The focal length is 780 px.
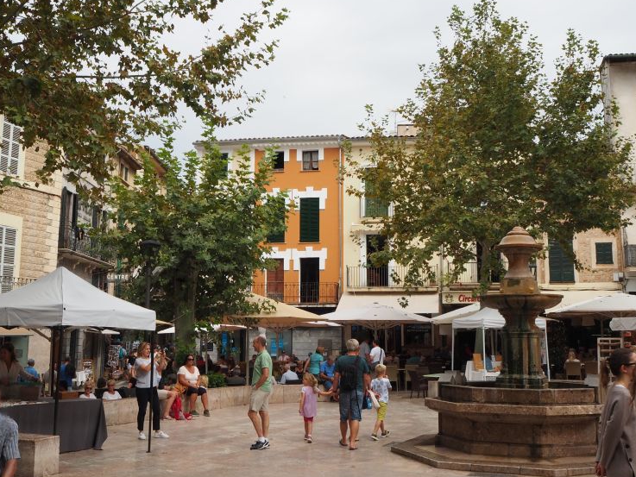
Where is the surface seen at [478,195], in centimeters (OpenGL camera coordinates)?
(444, 120, -2143)

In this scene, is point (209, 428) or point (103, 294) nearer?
point (103, 294)

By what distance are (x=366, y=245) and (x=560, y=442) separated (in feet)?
82.4

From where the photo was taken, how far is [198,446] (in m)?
12.4

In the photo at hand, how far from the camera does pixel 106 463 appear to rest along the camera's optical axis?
1065 cm

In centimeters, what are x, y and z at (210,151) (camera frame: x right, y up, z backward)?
(-298, 241, -2145)

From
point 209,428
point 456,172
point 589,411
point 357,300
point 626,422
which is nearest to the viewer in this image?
point 626,422

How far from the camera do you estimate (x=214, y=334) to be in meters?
25.1

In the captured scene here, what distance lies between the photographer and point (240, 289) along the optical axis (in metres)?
20.9

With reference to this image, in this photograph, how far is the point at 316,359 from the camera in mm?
22385

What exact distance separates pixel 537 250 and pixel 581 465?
12.2 ft

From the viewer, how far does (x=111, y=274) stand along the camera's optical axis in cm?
3699

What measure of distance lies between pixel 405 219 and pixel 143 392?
11.7 meters

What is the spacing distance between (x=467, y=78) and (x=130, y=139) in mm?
13238

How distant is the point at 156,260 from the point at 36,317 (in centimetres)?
952

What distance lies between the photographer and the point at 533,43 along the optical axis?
22.4 metres

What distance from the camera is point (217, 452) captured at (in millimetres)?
11746

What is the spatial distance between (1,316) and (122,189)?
1044cm

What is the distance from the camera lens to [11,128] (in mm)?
23765

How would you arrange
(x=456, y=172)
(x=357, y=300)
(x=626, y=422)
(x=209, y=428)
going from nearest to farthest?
1. (x=626, y=422)
2. (x=209, y=428)
3. (x=456, y=172)
4. (x=357, y=300)

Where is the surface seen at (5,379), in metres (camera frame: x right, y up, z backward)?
(-4.89, -2.21, -12.29)

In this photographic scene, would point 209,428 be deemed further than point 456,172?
No

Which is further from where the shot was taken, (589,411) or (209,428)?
(209,428)
